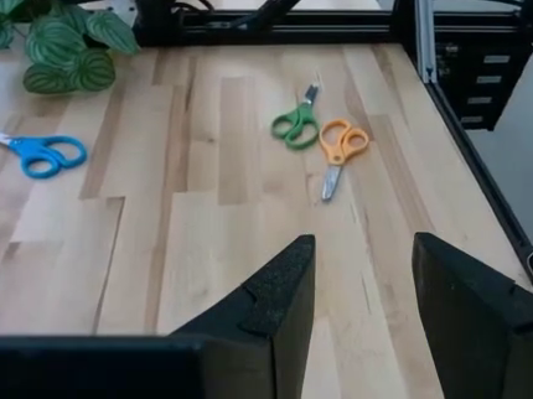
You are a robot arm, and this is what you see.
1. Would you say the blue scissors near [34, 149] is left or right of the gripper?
Left
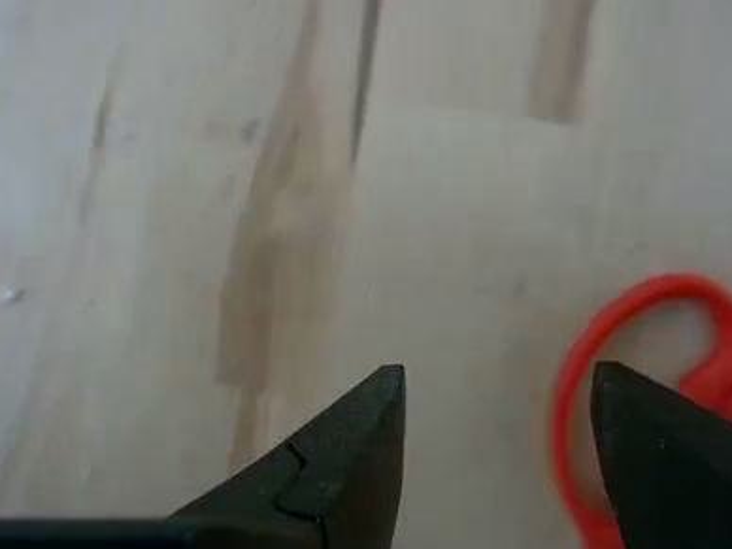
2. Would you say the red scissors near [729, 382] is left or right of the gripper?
Right
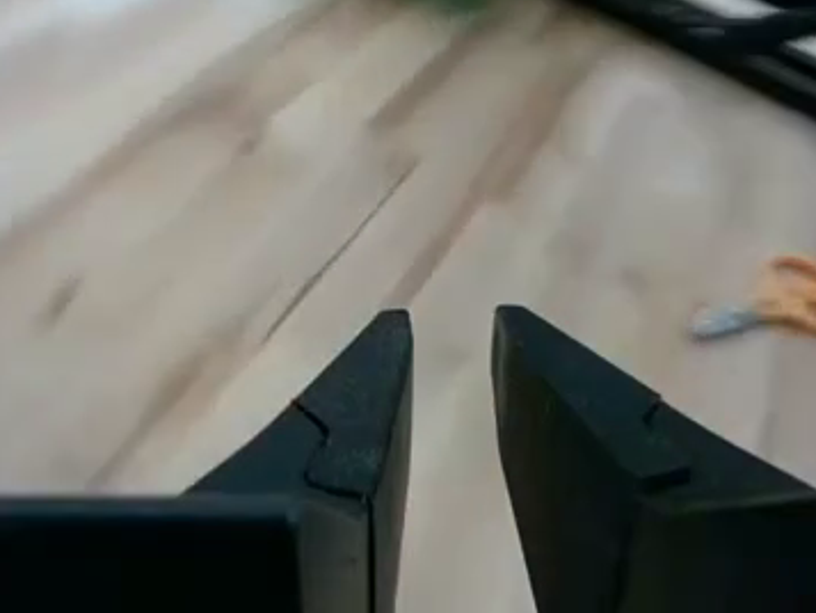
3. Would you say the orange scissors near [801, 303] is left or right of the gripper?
Right
